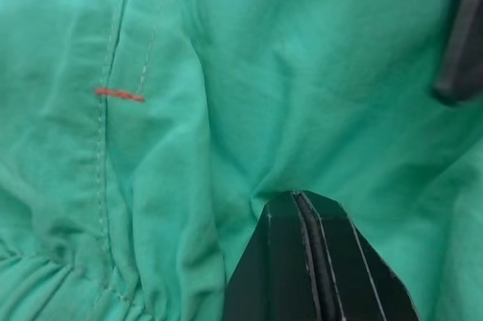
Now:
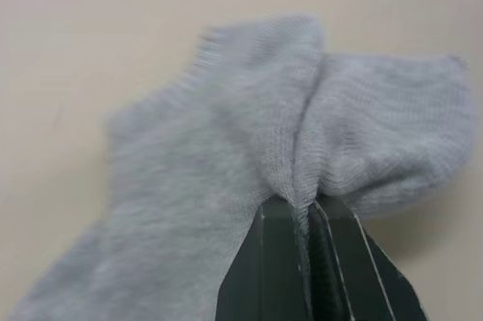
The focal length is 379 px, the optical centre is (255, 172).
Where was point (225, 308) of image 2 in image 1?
on the gripper
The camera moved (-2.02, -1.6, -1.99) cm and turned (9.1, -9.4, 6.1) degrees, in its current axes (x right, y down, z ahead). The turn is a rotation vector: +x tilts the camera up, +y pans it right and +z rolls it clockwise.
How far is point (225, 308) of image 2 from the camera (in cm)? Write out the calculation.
Same point in image 1: it moves with the camera, so can't triangulate
Depth by eye ≈ 6.2 cm
